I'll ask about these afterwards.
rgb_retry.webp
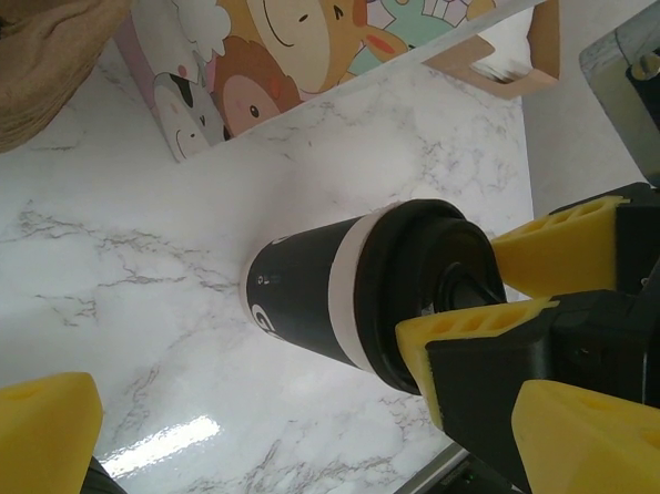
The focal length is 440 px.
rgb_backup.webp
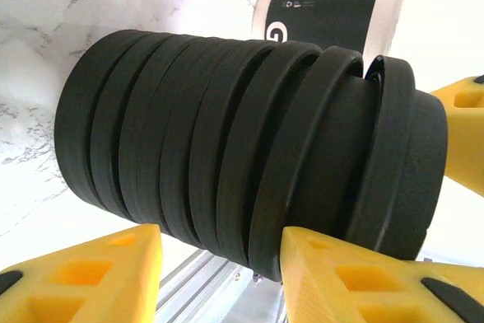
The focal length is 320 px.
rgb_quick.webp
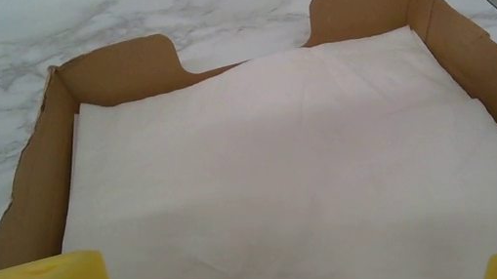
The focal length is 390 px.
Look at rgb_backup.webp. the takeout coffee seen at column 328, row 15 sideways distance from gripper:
7.7 cm right
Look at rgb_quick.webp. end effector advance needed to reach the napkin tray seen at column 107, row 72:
12.8 cm
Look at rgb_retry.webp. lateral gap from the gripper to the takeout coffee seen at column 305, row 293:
0.2 cm left
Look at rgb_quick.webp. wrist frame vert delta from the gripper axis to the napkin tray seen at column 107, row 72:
1.1 cm up
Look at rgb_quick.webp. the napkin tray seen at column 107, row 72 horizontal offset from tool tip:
10.1 cm left
